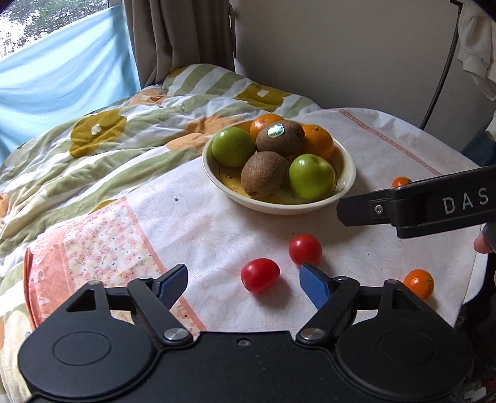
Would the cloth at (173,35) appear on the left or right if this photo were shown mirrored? Right.
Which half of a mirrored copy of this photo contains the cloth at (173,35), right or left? Right.
